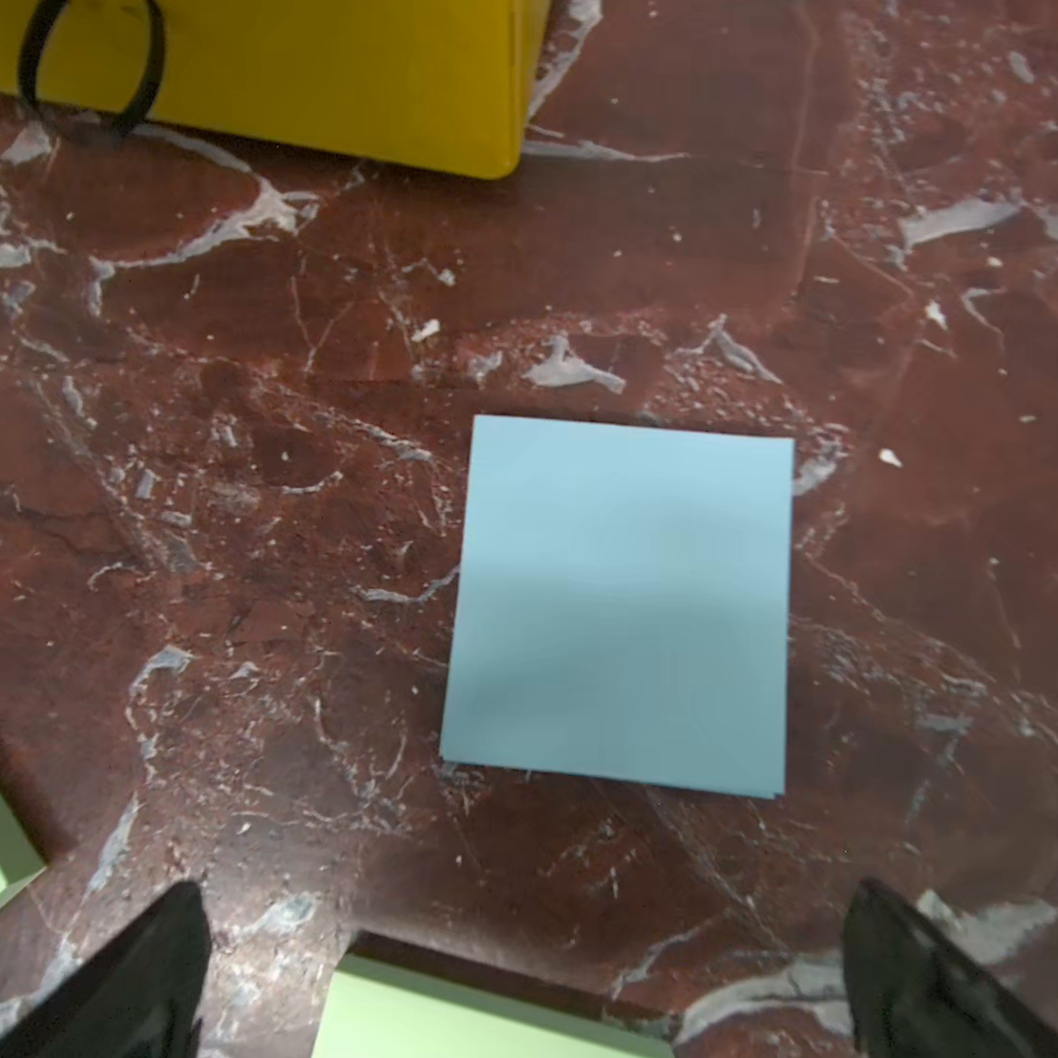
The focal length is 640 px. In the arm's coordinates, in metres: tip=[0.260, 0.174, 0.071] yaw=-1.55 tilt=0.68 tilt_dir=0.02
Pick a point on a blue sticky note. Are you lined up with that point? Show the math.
Blue sticky note: at (617, 660)
Where the gripper would land if lowered straight down: (526, 832)
Error right in the image ≈ 0.022 m
Error up in the image ≈ 0.038 m
Image right, in the arm's axes = (cos(yaw), sin(yaw)) = (cos(-1.55), sin(-1.55)) = (0.021, -1.000)
Image up, in the arm's axes = (-sin(yaw), cos(yaw)) = (1.000, 0.021)
Move = error right × image right + error up × image up = 0.022 × (0.021, -1.000) + 0.038 × (1.000, 0.021) = (0.038, -0.021) m
New position = tip + move = (0.260, 0.174) + (0.038, -0.021) = (0.298, 0.153) m
Distance to move = √(0.038² + (-0.021)²) = 0.043 m
Lined up (within 0.02 m)? 0.043 ≥ 0.02, so no
